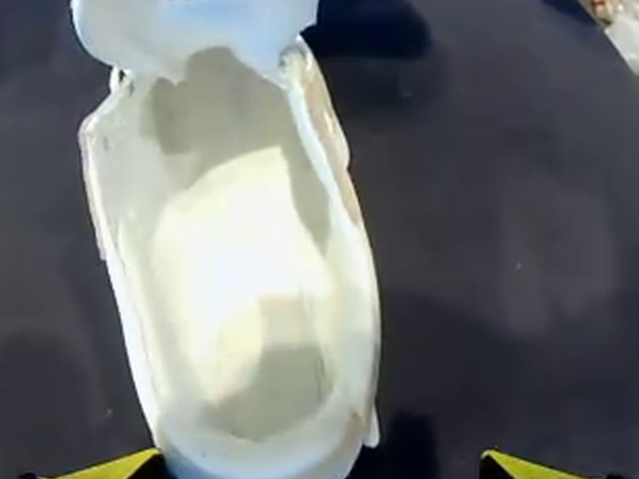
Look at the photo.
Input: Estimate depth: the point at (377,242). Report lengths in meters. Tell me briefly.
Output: The camera is separated from the point at (377,242) by 0.23 m.
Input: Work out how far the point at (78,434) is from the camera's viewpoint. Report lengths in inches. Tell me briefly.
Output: Looking through the camera, the point at (78,434) is about 7 in away.
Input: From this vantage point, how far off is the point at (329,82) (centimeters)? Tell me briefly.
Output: The distance from the camera to the point at (329,82) is 28 cm.
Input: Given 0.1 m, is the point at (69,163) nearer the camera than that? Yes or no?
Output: no
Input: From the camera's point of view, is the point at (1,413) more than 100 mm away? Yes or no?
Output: yes
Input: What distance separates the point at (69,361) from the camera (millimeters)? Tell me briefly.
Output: Measured from the camera, the point at (69,361) is 202 mm away.
